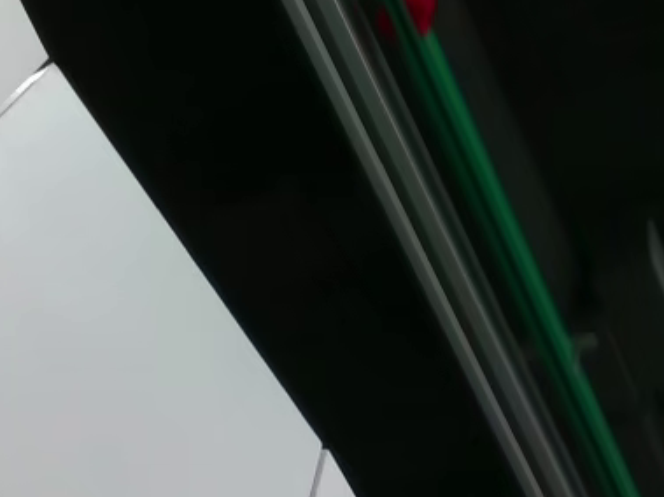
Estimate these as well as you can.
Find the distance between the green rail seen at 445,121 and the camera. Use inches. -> around 83.6 inches
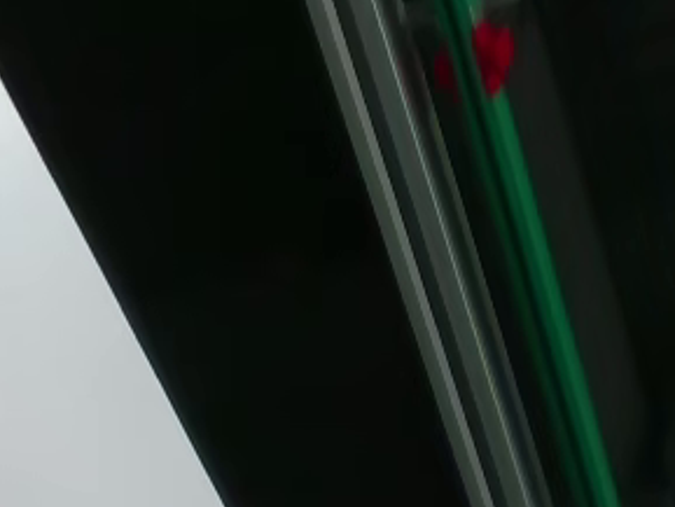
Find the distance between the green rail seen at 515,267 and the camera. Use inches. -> around 84.4 inches
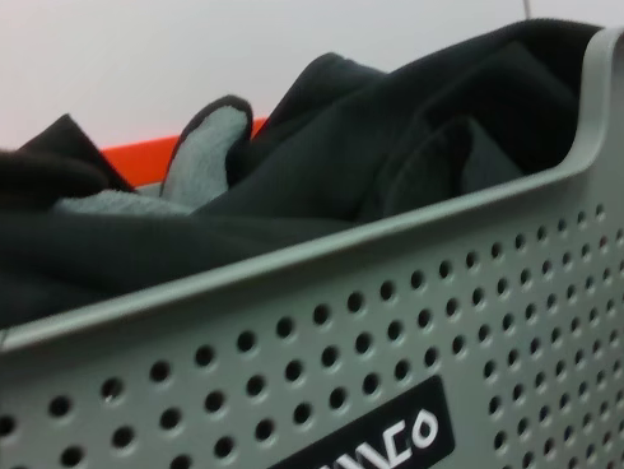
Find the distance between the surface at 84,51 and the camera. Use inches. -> around 17.2 inches
